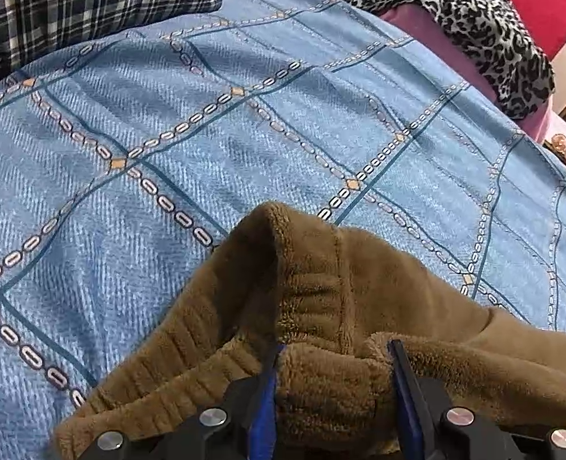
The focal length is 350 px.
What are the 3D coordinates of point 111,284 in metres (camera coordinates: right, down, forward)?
(-0.091, 0.026, 0.167)

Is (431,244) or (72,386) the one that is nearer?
(72,386)

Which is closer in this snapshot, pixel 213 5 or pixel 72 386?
pixel 72 386

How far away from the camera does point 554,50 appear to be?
221.7 centimetres

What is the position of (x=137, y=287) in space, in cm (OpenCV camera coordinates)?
(-7.8, 2.9, 17.4)

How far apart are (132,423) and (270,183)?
187 millimetres

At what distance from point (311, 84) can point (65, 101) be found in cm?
23.2

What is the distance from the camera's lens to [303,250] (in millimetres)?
134

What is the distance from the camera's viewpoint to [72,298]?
150 millimetres

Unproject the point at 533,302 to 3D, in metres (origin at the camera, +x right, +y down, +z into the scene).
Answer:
(0.258, 0.072, 0.292)

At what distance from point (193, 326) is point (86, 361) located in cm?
5.6

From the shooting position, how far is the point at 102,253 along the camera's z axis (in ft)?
0.571

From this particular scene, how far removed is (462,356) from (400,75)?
18.17 inches

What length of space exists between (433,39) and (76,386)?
99.0cm

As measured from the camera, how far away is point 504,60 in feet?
2.407

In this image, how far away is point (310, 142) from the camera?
0.296 meters

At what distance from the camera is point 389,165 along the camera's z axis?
12.63 inches

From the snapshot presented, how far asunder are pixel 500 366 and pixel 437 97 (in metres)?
0.465

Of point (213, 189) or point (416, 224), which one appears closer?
point (213, 189)

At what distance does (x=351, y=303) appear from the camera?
0.131 metres

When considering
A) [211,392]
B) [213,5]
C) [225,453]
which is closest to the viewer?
[225,453]

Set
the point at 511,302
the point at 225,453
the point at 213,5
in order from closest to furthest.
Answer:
the point at 225,453 < the point at 511,302 < the point at 213,5

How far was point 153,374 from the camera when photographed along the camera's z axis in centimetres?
12.7
